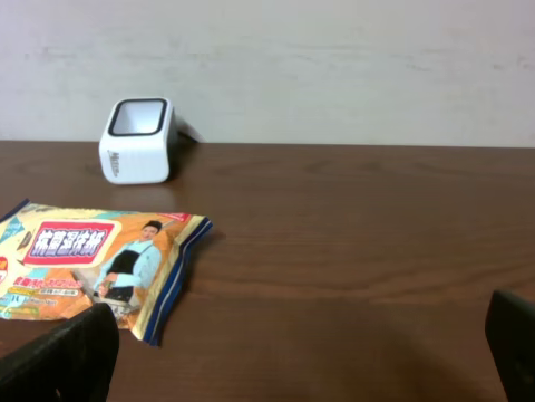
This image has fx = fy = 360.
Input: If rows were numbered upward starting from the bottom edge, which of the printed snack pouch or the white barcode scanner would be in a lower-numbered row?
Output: the printed snack pouch
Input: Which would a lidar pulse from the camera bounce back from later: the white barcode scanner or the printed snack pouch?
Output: the white barcode scanner
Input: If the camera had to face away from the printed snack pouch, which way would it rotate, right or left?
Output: right
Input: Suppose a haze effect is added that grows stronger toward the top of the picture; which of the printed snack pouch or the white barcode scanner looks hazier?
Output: the white barcode scanner
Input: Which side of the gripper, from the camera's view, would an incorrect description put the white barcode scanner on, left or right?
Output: right
